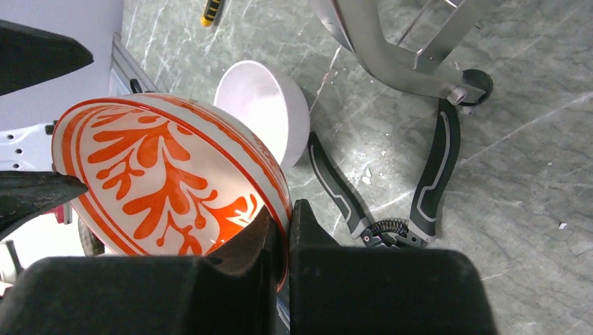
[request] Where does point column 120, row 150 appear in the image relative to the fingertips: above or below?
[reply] above
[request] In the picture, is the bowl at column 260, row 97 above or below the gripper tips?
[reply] above
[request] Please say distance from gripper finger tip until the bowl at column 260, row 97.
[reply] approximately 183 mm
